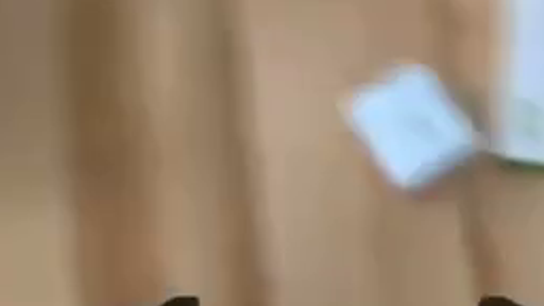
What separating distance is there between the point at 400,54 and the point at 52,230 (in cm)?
17.9

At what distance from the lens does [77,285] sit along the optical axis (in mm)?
304

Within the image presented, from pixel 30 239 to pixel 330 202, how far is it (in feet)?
0.45

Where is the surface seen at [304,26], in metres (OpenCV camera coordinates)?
(0.016, -0.059, 0.329)

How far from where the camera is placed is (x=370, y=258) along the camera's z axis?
0.989ft

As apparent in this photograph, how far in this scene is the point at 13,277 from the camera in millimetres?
306

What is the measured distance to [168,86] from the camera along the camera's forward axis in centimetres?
32.5

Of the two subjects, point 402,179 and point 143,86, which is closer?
point 402,179

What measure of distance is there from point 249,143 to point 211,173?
22mm

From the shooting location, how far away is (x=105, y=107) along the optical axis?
12.75 inches

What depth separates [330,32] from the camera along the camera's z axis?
0.33 meters

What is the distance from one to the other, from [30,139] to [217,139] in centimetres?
8.7

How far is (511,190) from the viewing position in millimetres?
306

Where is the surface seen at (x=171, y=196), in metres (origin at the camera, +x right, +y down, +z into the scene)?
(-0.045, 0.020, 0.312)

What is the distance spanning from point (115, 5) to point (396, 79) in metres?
0.14

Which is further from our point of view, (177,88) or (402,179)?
(177,88)

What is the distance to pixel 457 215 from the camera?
0.30m

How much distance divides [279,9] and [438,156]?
106mm

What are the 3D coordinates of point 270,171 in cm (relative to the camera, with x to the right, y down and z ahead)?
(0.0, 0.9, 31.3)

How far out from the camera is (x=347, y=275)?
300 mm
